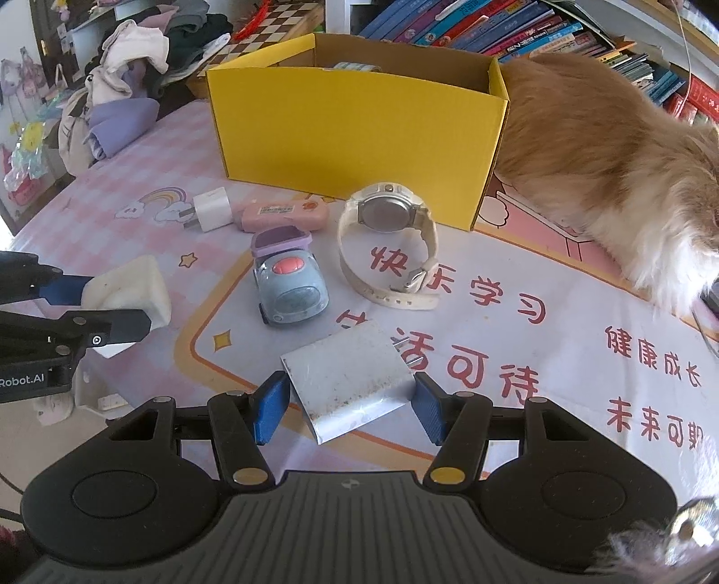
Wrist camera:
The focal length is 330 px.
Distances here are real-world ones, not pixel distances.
What's the spatial distance between the spot at (259, 337) and the spot at (617, 197)?
13.1 inches
Tell me whether the spot at (312, 379) is closer to the camera than the spot at (259, 337). Write 1 for yes and 0 for no.
1
Work out which of the spot at (617, 197) and the spot at (521, 146) is closer to the camera.
the spot at (617, 197)
How far is the spot at (254, 400) from me, looking through this camera?
4.2 inches
Please tell me the depth of the spot at (622, 168) as seen from the camera.
8.7 inches
how far away is the spot at (623, 228) from the camera in this shot
9.0 inches
